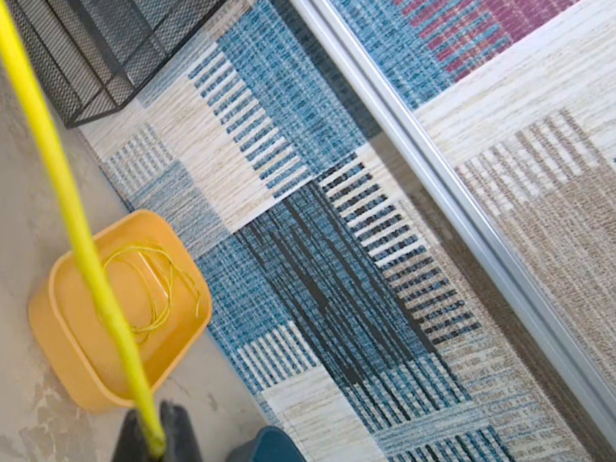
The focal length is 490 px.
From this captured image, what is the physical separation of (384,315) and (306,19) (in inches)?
14.70

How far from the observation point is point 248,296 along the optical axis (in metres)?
0.76

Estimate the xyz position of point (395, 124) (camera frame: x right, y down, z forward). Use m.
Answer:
(0.088, -0.110, 0.582)

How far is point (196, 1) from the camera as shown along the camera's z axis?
61.6 cm

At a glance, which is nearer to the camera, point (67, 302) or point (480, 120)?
point (67, 302)

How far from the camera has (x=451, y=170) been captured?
23.48 inches

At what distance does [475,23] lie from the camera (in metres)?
0.57

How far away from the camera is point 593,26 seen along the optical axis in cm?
55.6

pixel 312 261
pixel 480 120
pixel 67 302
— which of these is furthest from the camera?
pixel 312 261

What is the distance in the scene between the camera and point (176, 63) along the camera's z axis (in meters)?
0.66

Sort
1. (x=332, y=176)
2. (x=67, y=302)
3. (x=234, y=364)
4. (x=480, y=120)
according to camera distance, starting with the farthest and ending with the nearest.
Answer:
(x=234, y=364), (x=332, y=176), (x=480, y=120), (x=67, y=302)

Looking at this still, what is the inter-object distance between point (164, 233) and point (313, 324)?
24.3 cm

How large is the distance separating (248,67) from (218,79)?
4.5cm

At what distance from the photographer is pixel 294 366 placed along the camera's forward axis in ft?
2.56

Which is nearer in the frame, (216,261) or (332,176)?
(332,176)

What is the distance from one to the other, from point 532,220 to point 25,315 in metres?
0.56

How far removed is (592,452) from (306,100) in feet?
1.63

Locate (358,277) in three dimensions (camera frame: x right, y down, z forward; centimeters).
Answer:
(5.7, 5.4, 71.5)

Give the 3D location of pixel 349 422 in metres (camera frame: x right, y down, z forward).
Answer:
(0.045, 0.249, 0.789)

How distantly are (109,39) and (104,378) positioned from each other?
1.403 ft

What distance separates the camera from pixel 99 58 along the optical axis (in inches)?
25.74

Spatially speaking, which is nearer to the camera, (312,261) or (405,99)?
(405,99)

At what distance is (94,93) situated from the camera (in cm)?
65.7
